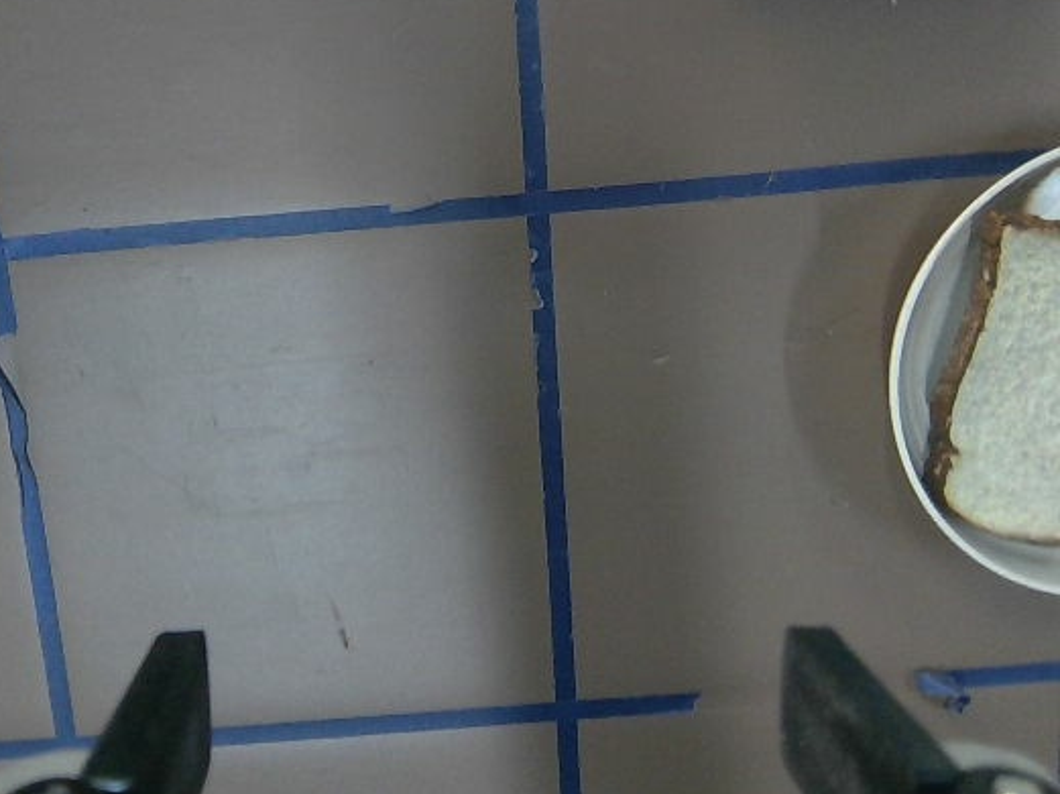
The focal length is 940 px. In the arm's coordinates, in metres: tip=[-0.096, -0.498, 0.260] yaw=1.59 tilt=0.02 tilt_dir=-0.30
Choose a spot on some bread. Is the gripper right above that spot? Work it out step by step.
Bread: pixel (993, 422)
Going straight down, the gripper lands at: (449, 366)
Offset right in the image ≈ 0.229 m
Offset up in the image ≈ -0.023 m
Image right, in the arm's axes = (cos(yaw), sin(yaw)) = (cos(1.59), sin(1.59)) = (-0.019, 1.000)
Image up, in the arm's axes = (-sin(yaw), cos(yaw)) = (-1.000, -0.019)
Move = offset right × image right + offset up × image up = 0.229 × (-0.019, 1.000) + (-0.023) × (-1.000, -0.019) = (0.019, 0.229) m
Target = tip + move = (-0.096, -0.498) + (0.019, 0.229) = (-0.077, -0.269) m
Distance to move = √(0.019² + 0.229²) = 0.230 m
Lined up (within 0.02 m)? 0.230 ≥ 0.02, so no
